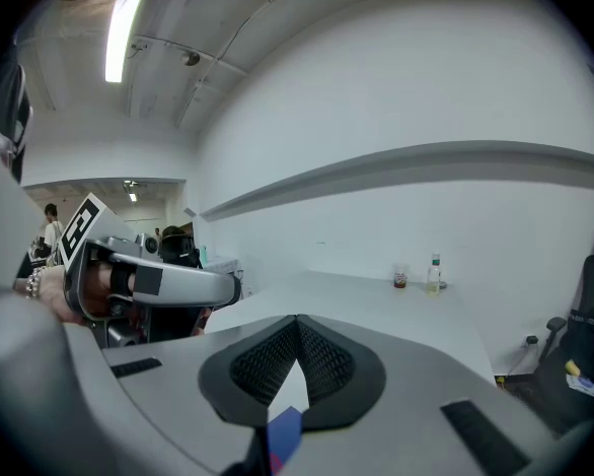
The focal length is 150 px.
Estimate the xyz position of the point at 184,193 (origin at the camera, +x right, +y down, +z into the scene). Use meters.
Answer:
(-1.974, -0.788, 2.315)

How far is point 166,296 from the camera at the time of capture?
3.23 inches

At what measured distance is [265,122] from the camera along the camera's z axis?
117.0 cm

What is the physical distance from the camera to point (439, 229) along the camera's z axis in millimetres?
646

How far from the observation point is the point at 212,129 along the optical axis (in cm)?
186.5

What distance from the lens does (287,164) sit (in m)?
1.067

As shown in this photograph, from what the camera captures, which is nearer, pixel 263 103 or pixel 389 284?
pixel 389 284

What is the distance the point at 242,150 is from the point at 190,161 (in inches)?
63.83

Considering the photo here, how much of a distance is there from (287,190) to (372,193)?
693 mm

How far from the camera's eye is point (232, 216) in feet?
6.188

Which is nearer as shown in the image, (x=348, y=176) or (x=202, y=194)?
(x=348, y=176)

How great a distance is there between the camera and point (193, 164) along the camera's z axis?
2264mm

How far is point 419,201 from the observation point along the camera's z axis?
701 mm

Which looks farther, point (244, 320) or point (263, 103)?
point (263, 103)

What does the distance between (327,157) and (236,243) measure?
59.03 inches

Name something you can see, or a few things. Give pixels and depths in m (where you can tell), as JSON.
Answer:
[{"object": "clear bottle", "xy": [435, 275]}, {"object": "blue notebook", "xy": [283, 431]}, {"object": "small cup", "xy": [400, 277], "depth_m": 0.708}]

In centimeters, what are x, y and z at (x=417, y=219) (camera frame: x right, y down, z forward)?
(66.3, -10.2, 71.8)

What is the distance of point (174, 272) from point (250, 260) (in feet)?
5.621
